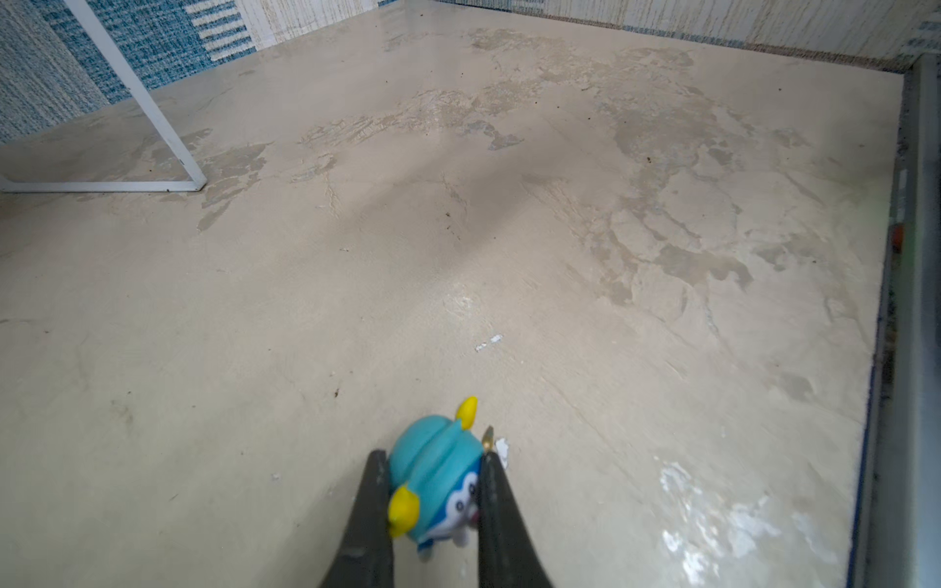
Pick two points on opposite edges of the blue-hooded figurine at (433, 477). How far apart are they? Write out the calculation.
Real span: about 2.2 cm
Opposite edges: (390, 476), (477, 478)
Apparent span = sqrt((477 - 390)^2 + (478 - 476)^2) = 87 px
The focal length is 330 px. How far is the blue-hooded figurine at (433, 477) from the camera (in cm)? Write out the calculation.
Distance = focal length * real span / apparent span = 330 * 2.2 / 87 = 8.3 cm
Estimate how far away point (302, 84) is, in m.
0.408
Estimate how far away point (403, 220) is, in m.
0.238
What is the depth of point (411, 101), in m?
0.357
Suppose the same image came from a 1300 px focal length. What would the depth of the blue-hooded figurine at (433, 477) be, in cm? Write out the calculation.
Distance = focal length * real span / apparent span = 1300 * 2.2 / 87 = 32.9 cm
